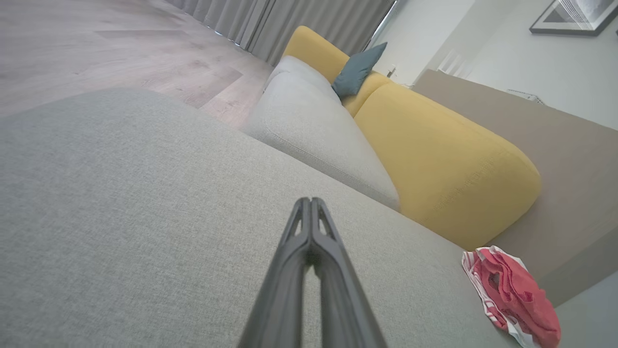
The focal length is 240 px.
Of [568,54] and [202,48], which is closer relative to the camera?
[568,54]

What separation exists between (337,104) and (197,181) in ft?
4.357

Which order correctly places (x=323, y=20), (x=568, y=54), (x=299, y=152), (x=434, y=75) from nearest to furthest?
(x=299, y=152) → (x=568, y=54) → (x=434, y=75) → (x=323, y=20)

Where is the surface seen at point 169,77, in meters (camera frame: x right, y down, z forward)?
(-0.793, -0.613, 1.323)

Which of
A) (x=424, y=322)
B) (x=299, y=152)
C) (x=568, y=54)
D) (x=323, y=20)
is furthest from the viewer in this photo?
(x=323, y=20)

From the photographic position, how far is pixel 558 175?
0.745 m

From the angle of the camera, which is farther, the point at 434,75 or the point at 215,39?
the point at 215,39

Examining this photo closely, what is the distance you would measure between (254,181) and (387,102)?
123.3 cm

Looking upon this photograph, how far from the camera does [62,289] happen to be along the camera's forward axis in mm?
147

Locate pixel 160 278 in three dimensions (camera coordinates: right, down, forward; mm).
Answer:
(-117, 74, 182)

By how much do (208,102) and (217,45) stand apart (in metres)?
1.649

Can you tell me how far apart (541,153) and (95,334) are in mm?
1205

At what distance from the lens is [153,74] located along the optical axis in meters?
1.248

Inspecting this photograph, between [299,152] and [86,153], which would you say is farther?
[299,152]

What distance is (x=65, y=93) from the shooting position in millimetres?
780

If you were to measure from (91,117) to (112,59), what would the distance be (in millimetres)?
1225

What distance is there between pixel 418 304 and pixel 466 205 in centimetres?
53.2

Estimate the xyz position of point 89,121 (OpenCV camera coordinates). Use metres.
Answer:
(-0.262, -0.075, 0.271)

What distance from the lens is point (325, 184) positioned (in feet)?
1.532

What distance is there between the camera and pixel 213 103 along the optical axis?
1.372 m

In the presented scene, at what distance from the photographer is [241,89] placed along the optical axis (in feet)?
6.105

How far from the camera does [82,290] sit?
0.500ft

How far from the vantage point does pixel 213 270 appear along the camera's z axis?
20.9 centimetres
